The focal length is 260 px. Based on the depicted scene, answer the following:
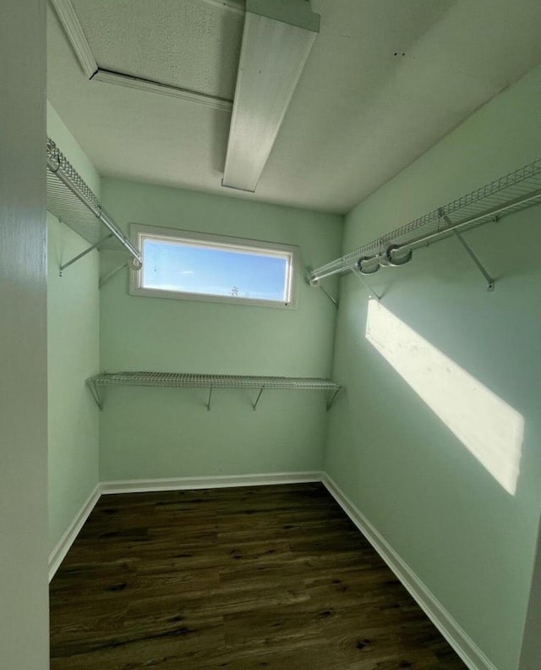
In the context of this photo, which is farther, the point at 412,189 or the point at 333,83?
the point at 412,189

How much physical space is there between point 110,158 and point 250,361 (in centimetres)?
179

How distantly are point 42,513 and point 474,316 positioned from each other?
1696mm

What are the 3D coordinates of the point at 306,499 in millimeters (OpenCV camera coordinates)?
(310, 1419, 2242)

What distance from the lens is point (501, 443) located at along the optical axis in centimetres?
110

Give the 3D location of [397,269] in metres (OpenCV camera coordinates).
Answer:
(0.83, -0.43, 1.70)

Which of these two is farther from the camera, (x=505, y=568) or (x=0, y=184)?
(x=505, y=568)

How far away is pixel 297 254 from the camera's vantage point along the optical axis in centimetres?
235

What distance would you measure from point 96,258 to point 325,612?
8.72 ft

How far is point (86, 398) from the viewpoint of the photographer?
1.88 m

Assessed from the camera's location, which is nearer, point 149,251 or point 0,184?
point 0,184

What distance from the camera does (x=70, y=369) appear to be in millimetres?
1631

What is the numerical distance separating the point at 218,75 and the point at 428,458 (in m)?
2.12

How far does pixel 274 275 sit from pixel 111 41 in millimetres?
1636

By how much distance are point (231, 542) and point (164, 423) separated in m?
1.02

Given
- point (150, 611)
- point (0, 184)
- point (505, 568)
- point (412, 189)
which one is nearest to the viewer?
point (0, 184)

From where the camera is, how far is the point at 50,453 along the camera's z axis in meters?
1.42

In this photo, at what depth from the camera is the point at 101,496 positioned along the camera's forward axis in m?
2.12

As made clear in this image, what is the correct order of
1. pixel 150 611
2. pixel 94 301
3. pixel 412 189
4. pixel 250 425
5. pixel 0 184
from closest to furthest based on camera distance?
pixel 0 184
pixel 150 611
pixel 412 189
pixel 94 301
pixel 250 425

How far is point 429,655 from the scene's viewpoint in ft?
3.88

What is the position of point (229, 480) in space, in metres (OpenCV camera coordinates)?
(-0.37, 1.31, 2.35)

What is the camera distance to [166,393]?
7.21 ft

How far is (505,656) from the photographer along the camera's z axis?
1040mm
